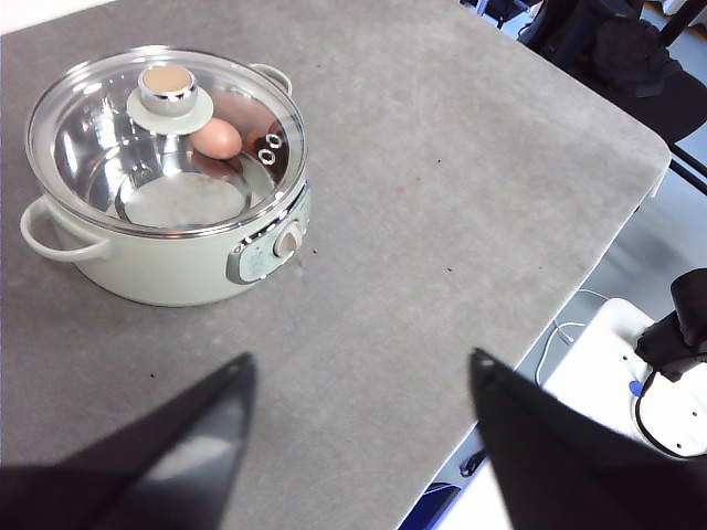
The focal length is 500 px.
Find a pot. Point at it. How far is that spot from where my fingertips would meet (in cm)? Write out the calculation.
Where the fingertips would meet: at (361, 366), depth ≈ 13.3 cm
Pot: at (166, 258), depth ≈ 41.9 cm
Forward = object depth - fingertip depth = 41.9 - 13.3 = 28.6 cm
Right of the fingertips ≈ -16.3 cm
Down from the fingertips ≈ -3.3 cm
Distance = √(forward² + right² + down²) = √(28.6² + (-16.3)² + (-3.3)²) = 33.1 cm
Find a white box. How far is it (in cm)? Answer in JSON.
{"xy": [634, 375], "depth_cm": 57.8}
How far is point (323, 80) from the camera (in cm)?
75.0
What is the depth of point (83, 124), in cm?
46.6
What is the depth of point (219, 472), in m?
0.106
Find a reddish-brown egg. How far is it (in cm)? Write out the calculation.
Position in the image: (215, 138)
Edges: (202, 154), (236, 128)
Apparent span = √((236 - 202)² + (154 - 128)²) = 43 px
True span ≈ 4.6 cm
Depth = focal length × true span / apparent span = 500 × 4.6 / 43 = 53.5 cm
